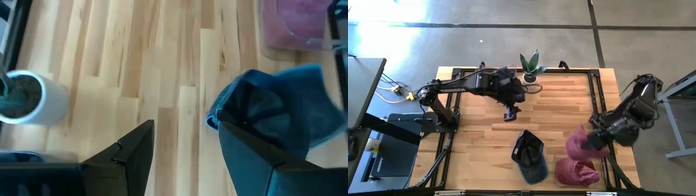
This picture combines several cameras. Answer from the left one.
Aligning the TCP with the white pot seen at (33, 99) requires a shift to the left.
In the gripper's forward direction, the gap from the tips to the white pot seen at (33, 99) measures 18.6 centimeters.
